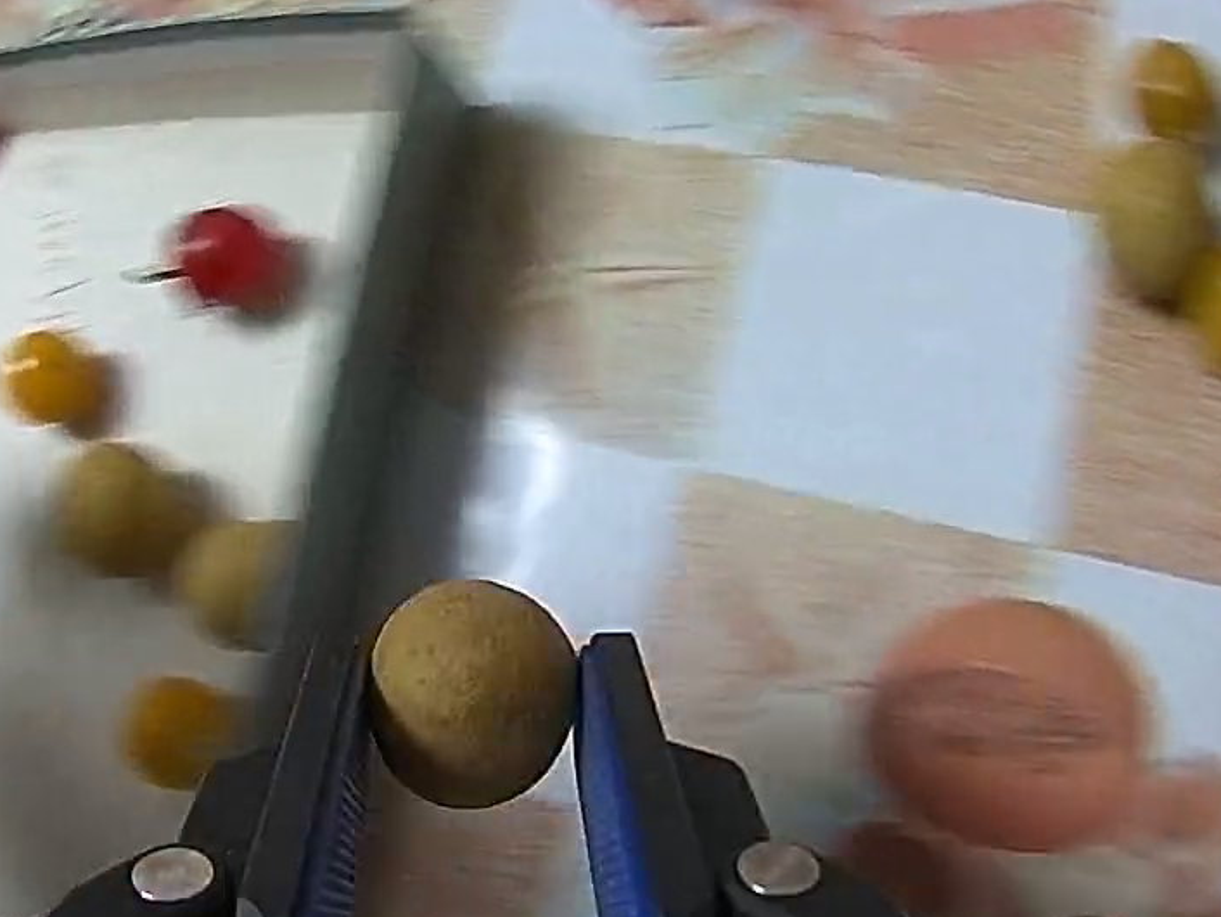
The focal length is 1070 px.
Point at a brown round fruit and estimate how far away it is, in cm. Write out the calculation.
Location: (478, 672)
Endpoints: (473, 580), (473, 807)
Size in the image = 807 − 580 = 227 px
Actual size ≈ 2.6 cm
Distance from the camera = focal length × actual size ÷ size in the image = 1070 × 2.6 ÷ 227 = 12.3 cm
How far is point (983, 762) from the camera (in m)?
0.152
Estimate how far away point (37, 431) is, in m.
0.238
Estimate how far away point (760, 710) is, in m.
0.168
